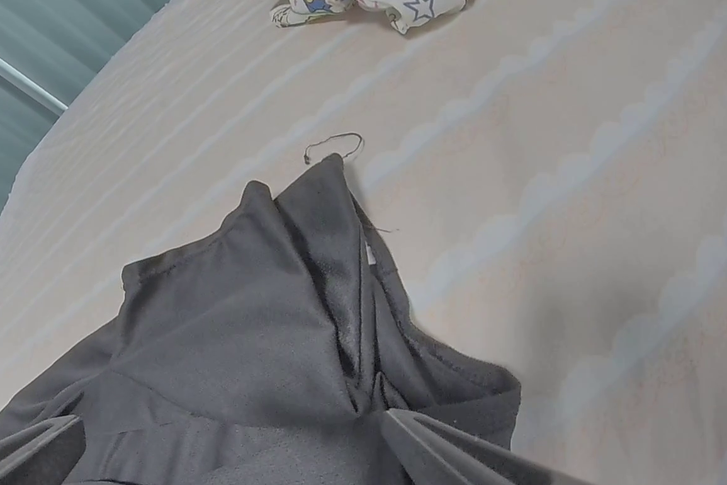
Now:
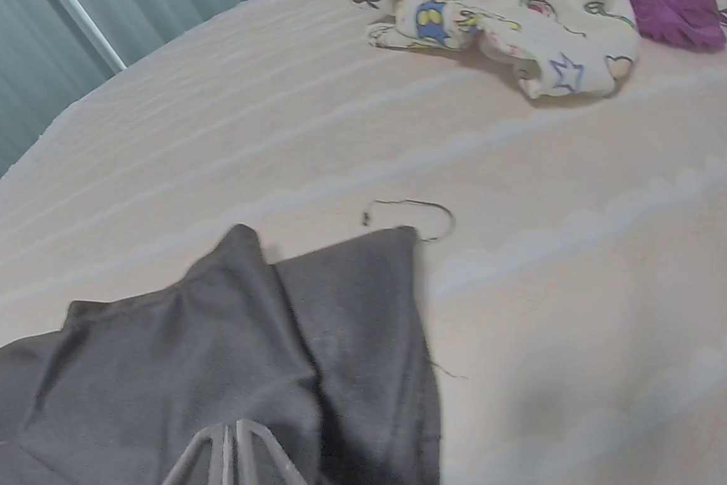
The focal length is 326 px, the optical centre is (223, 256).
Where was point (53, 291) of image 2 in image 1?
[91, 302]
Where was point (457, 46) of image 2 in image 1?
[341, 10]
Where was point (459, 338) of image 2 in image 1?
[386, 209]
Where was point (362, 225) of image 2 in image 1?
[305, 163]
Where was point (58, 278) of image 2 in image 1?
[90, 292]
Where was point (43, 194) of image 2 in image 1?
[41, 240]
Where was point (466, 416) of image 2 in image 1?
[405, 251]
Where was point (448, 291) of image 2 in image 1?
[372, 184]
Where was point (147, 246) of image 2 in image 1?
[157, 238]
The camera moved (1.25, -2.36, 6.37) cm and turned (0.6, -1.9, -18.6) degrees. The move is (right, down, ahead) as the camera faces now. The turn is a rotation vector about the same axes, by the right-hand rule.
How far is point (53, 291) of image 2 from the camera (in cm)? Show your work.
In image 1: (91, 302)
Lens distortion: too large to triangulate
Estimated depth ≈ 27.6 cm
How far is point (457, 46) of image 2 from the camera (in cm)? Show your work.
In image 1: (341, 10)
Lens distortion: too large to triangulate
Estimated depth ≈ 18.3 cm
